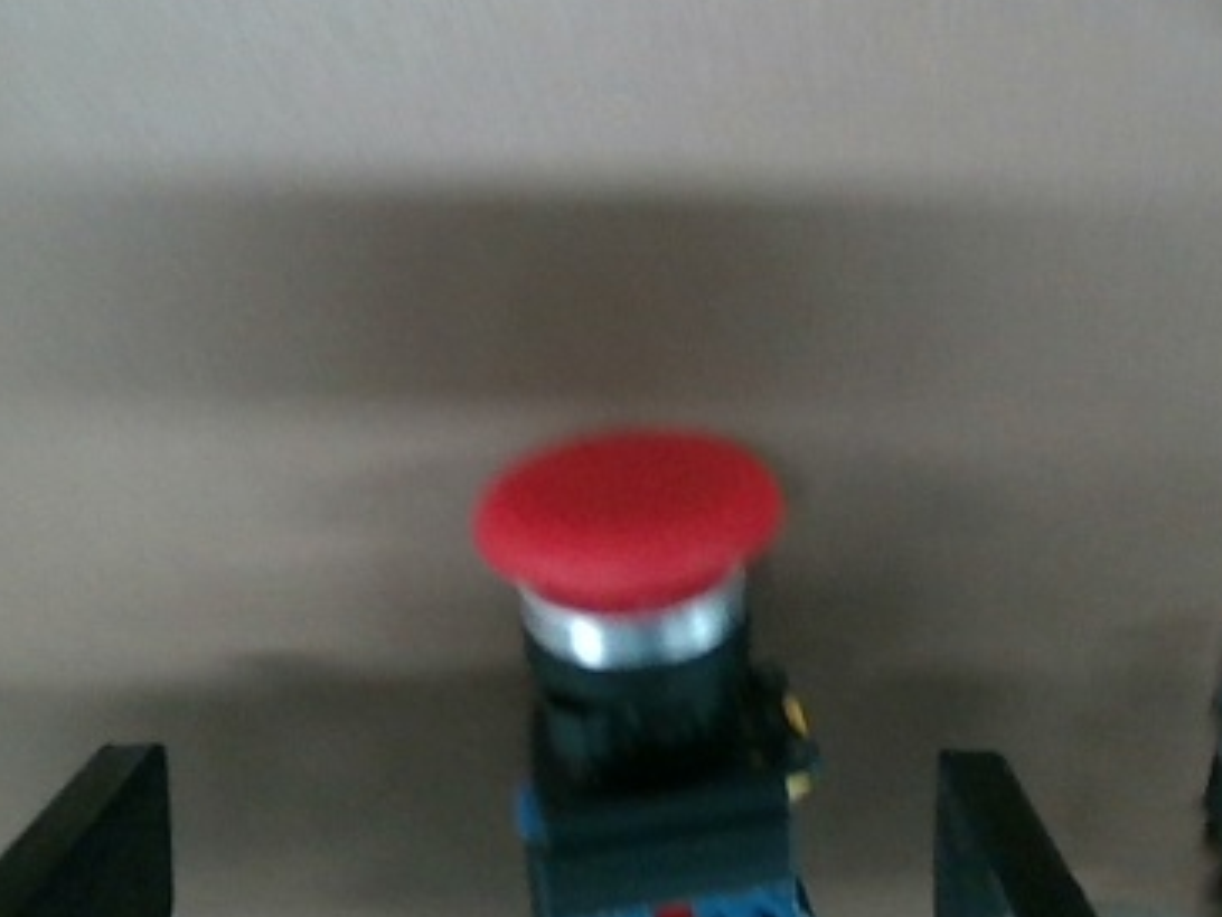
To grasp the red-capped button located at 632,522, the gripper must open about 3.8 cm.
